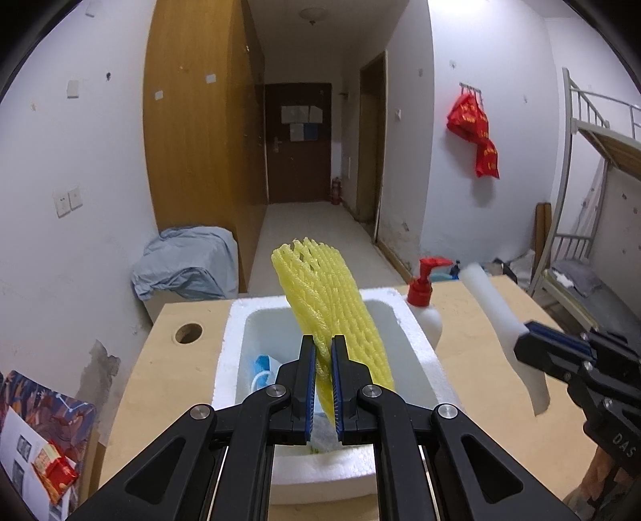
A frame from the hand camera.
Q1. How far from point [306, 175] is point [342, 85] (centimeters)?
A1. 166

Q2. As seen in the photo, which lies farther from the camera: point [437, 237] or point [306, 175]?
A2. point [306, 175]

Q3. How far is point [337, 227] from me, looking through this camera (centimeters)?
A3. 299

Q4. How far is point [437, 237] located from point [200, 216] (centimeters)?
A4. 167

